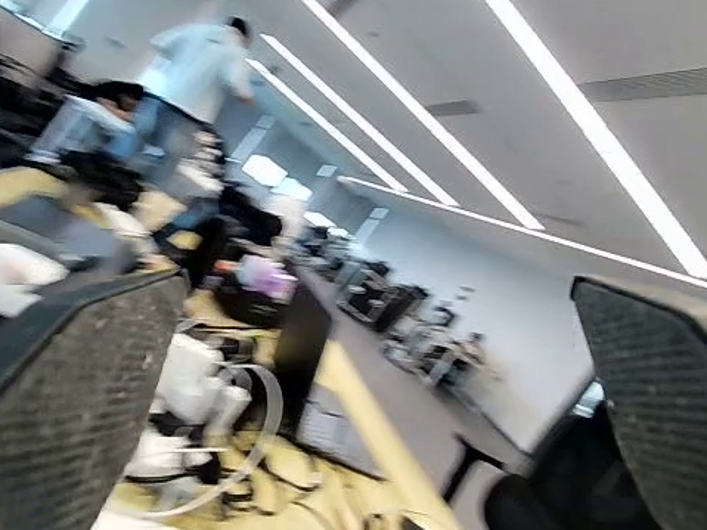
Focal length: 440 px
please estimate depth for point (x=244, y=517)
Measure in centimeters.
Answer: 53.5 centimeters.
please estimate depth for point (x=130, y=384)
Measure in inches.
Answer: 3.0 inches.
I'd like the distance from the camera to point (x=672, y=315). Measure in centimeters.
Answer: 6.1 centimeters.
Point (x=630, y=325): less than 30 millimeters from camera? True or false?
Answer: False.
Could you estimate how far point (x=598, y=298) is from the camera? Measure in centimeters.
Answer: 8.3 centimeters.
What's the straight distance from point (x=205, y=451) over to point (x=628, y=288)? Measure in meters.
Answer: 0.568 meters.
